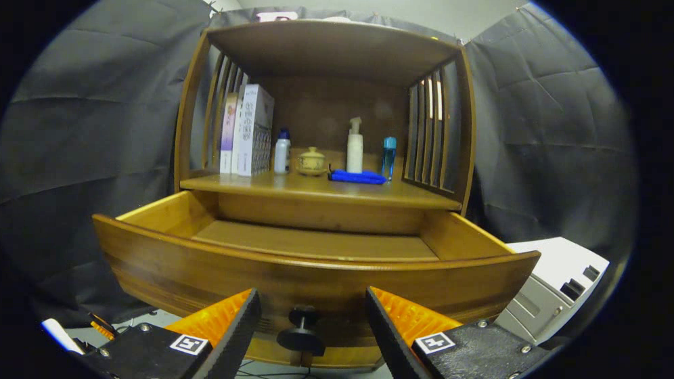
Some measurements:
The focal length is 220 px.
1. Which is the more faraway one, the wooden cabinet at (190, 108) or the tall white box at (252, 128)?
The tall white box.
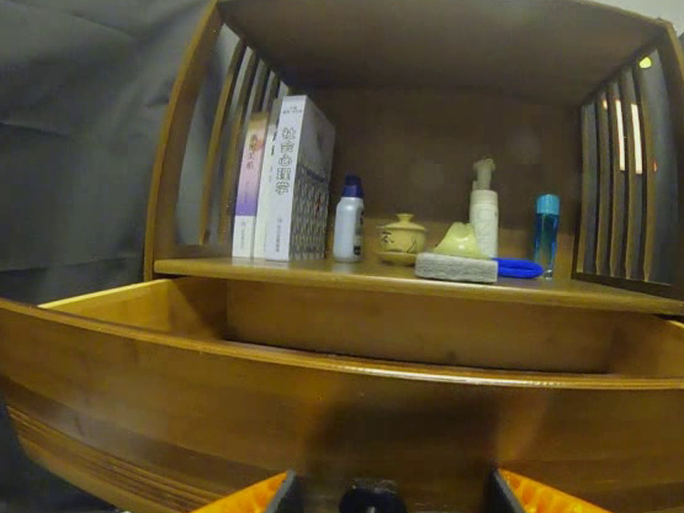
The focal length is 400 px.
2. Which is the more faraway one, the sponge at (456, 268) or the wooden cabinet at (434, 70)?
The wooden cabinet.
